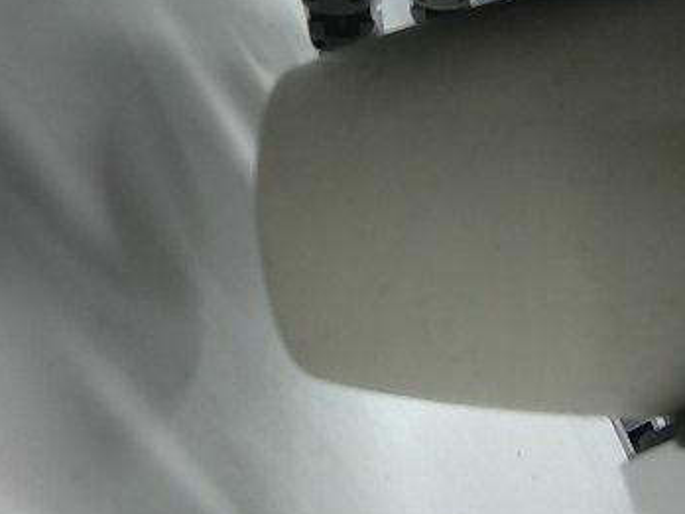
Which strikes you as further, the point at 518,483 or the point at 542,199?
the point at 518,483

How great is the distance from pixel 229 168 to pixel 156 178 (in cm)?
3.3

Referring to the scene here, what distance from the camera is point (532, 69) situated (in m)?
0.107

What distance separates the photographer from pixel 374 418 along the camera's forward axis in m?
0.225

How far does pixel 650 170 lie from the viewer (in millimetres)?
99

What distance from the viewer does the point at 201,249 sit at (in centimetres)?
17.2

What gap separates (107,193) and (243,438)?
0.156 ft

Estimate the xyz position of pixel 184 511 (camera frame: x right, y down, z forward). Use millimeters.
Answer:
(-23, 37, 138)

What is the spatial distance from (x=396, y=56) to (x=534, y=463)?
293 mm

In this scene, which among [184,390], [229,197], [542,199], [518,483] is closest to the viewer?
[542,199]

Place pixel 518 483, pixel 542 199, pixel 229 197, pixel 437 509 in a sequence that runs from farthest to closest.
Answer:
pixel 518 483 > pixel 437 509 > pixel 229 197 > pixel 542 199

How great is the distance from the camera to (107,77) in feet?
0.529

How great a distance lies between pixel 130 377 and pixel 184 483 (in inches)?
0.70

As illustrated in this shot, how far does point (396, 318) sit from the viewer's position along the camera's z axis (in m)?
0.120

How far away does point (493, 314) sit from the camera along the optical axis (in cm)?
11.2

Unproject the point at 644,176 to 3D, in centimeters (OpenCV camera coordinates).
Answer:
(3.4, -0.9, 9.9)

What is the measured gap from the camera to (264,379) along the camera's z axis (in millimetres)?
178

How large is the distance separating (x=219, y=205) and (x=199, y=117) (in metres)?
0.020

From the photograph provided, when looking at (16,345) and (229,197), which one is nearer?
(16,345)

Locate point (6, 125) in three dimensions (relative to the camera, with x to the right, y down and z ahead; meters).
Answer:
(-0.046, -0.019, 0.131)

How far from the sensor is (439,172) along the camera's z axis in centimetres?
11.2

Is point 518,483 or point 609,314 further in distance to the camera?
point 518,483
